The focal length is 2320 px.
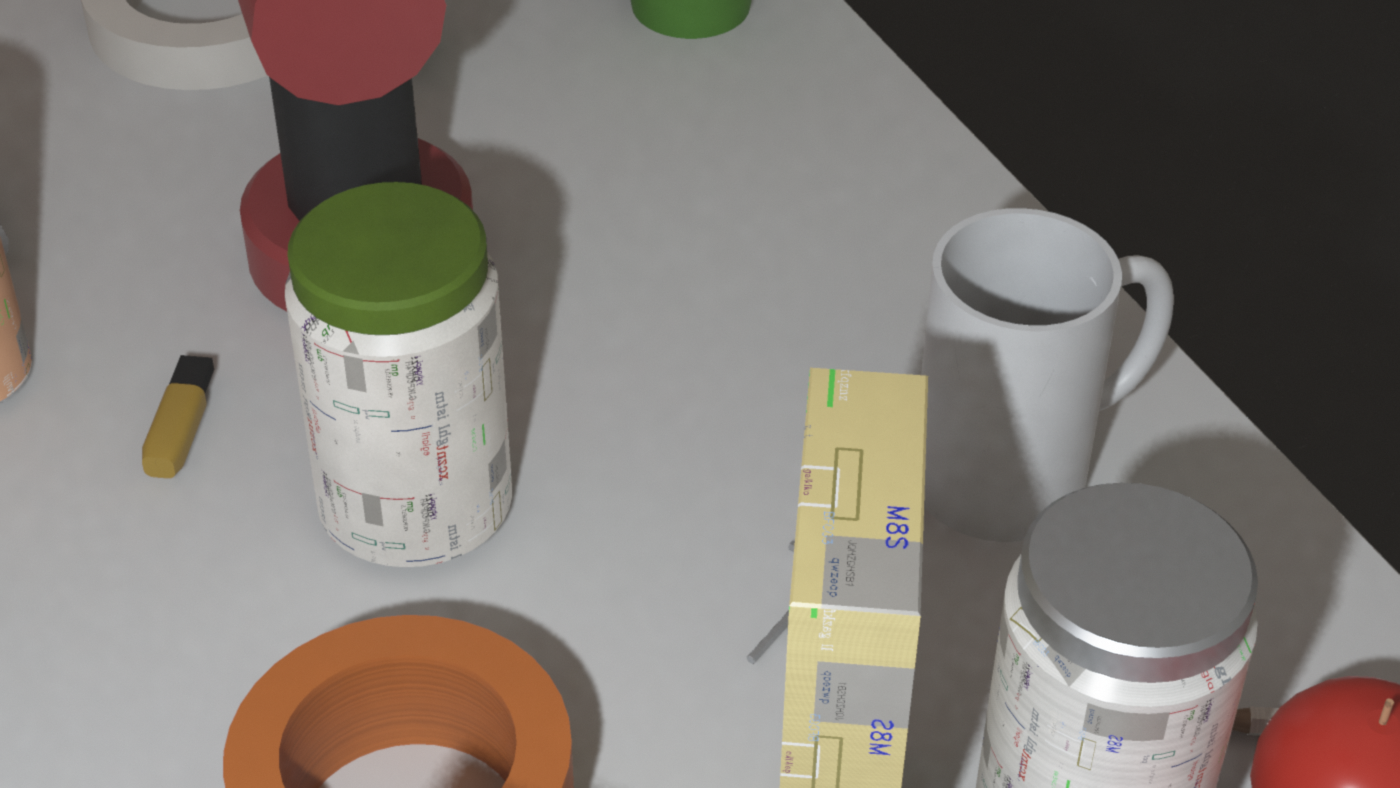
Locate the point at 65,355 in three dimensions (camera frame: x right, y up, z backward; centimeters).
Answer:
(-25.9, 1.6, -94.6)

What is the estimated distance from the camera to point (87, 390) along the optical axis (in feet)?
3.06

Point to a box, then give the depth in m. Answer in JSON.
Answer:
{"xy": [855, 581], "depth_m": 0.620}

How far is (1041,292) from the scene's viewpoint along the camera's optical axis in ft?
2.86

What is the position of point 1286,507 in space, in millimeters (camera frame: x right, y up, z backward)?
(225, -44, -890)

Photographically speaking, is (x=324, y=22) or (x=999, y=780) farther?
(x=324, y=22)

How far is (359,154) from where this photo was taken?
92.1 centimetres

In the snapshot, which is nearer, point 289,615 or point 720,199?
point 289,615

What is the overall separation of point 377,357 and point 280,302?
0.622 ft

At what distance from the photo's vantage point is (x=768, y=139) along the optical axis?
1.05 m

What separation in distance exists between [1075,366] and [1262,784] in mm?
161

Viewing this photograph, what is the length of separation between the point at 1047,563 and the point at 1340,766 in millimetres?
133

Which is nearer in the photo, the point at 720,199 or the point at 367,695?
the point at 367,695

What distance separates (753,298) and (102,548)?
286 millimetres

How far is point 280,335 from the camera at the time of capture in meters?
0.96

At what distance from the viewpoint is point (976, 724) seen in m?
0.81

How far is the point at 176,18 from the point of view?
3.671 ft

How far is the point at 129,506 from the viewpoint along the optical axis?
88.5cm
